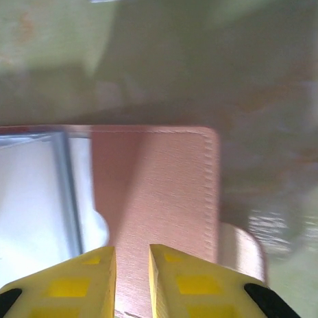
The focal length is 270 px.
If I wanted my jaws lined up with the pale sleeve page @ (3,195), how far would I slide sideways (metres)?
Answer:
left 0.056 m
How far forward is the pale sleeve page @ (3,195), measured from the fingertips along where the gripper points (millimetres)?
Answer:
roughly 29 mm
